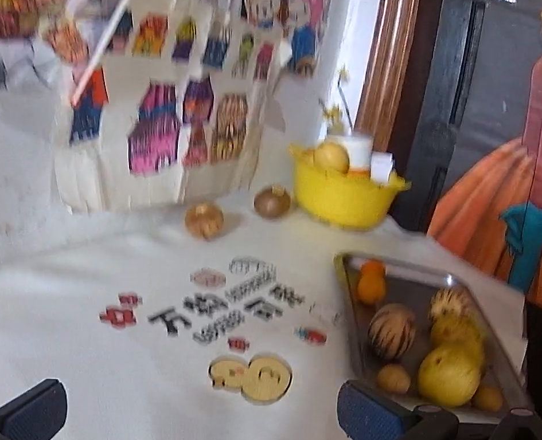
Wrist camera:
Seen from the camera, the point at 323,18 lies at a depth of 71.7 cm.
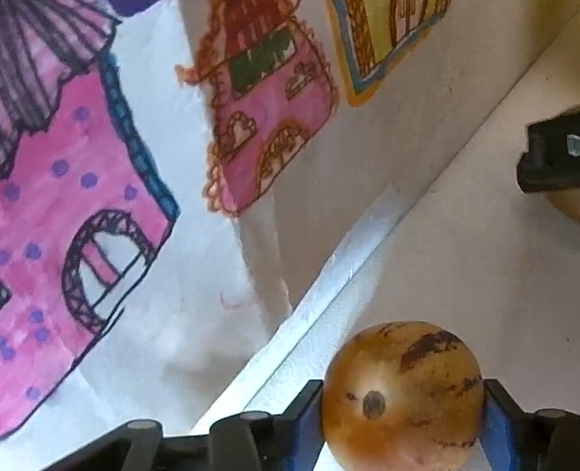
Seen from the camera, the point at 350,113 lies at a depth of 15.2 cm.
